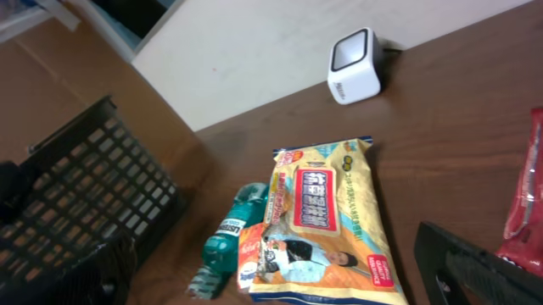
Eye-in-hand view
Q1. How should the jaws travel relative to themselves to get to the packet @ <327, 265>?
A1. right by 5 centimeters, down by 11 centimeters and forward by 10 centimeters

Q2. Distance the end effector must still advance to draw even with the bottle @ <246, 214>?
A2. about 24 centimeters

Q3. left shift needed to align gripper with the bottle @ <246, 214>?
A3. yes

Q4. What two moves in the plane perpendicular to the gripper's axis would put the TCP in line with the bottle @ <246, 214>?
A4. left by 3 centimeters and down by 17 centimeters

